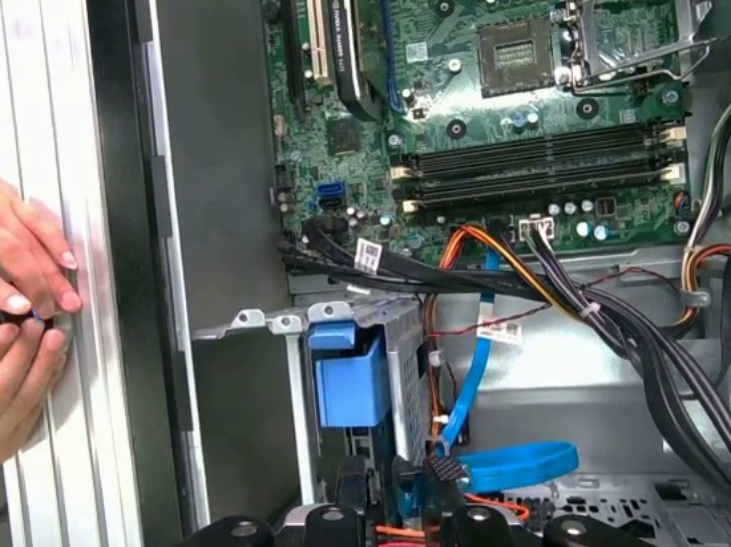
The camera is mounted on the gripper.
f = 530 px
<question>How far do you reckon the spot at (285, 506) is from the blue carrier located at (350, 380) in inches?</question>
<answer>6.2 inches</answer>
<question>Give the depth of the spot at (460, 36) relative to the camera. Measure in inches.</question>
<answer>12.6 inches</answer>
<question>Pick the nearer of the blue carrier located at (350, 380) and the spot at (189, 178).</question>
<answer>the blue carrier located at (350, 380)</answer>
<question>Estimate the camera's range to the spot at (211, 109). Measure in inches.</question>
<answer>10.3 inches</answer>
